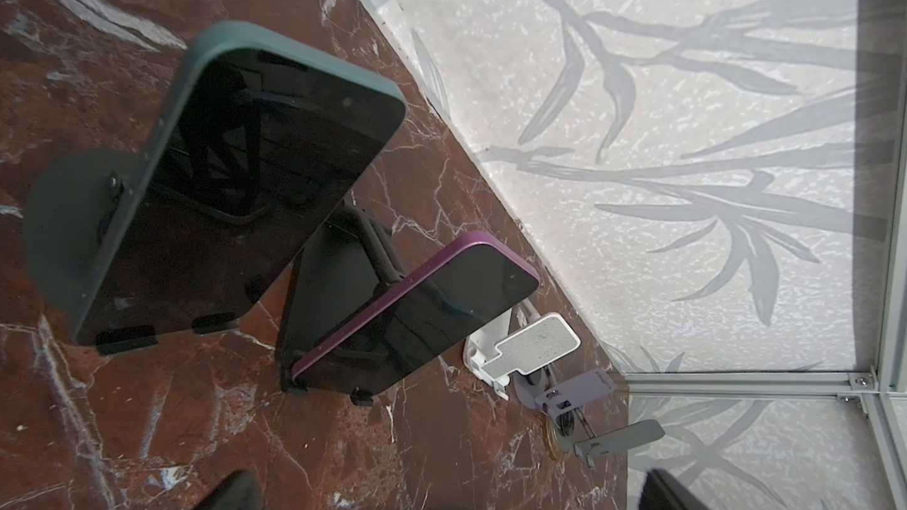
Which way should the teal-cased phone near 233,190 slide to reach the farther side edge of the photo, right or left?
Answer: right
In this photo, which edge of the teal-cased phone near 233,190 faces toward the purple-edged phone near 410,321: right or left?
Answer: right
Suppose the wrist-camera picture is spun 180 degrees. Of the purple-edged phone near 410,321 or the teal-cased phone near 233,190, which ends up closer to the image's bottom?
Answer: the teal-cased phone
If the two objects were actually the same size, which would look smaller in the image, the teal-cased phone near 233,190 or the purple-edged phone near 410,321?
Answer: the purple-edged phone
